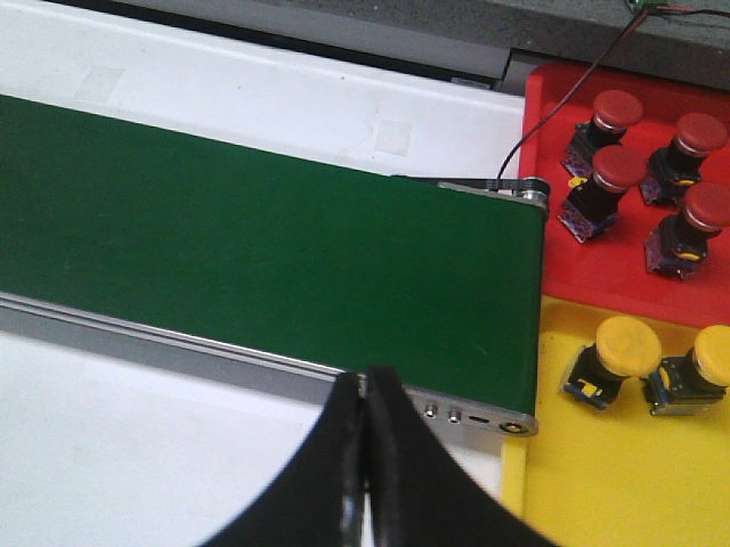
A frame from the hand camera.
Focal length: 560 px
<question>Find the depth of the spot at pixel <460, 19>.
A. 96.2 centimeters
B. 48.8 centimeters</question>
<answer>B</answer>
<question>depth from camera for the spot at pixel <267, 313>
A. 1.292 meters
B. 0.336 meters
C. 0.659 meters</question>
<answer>B</answer>
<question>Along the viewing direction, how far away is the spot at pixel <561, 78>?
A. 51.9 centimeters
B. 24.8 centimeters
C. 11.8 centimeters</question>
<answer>A</answer>
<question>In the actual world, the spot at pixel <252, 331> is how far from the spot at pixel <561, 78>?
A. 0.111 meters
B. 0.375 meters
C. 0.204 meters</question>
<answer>B</answer>
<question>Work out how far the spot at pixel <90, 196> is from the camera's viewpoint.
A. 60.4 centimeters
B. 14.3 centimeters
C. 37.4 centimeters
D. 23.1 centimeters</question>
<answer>C</answer>
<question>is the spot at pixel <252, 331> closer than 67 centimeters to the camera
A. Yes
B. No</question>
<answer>A</answer>
